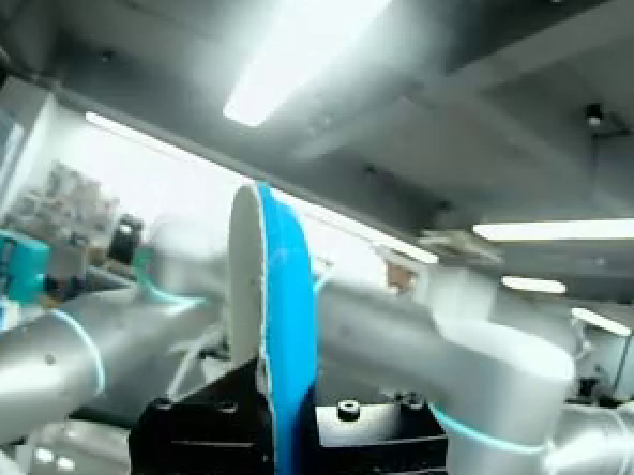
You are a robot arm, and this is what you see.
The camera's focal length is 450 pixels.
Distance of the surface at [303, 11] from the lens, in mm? 2046
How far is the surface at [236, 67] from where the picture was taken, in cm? 382.9
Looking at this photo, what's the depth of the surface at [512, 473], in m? 0.347
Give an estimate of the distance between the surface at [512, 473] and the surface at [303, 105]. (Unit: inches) 162.4
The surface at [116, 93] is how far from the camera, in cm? 467.0
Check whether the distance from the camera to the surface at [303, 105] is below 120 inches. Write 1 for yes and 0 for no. 0
